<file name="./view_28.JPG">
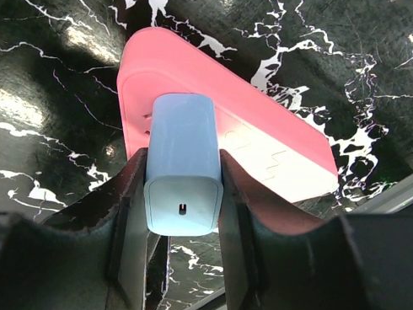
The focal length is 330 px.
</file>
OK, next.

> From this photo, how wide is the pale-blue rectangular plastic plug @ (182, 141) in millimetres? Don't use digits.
Twenty-six millimetres.
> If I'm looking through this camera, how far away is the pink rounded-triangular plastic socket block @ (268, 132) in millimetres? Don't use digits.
One hundred fifty-five millimetres.
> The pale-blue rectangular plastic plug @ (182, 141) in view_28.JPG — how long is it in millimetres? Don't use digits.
Fifty-eight millimetres.
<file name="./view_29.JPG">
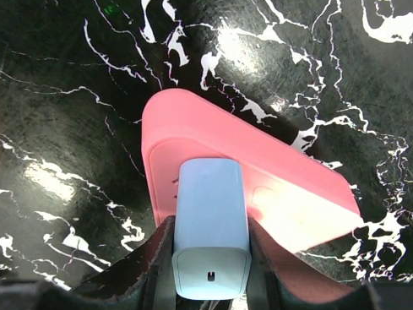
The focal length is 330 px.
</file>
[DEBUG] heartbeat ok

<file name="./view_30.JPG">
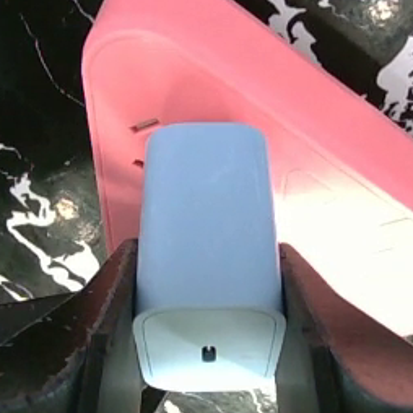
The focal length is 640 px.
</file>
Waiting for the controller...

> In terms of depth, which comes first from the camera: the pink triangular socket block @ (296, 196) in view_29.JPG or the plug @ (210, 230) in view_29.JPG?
The plug.
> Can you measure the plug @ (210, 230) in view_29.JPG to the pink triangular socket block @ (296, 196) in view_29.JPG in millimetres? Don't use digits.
Sixty millimetres.
